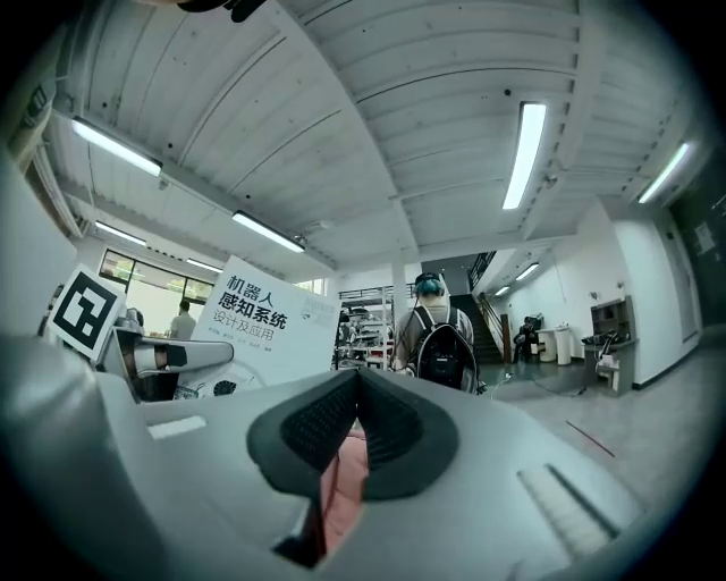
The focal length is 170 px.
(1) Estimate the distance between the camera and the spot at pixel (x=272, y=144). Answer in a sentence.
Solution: It's about 1.24 meters away.
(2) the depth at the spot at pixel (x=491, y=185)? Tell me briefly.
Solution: About 1.59 meters from the camera.
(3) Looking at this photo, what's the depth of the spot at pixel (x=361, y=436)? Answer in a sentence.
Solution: The spot at pixel (x=361, y=436) sits about 0.48 meters away.
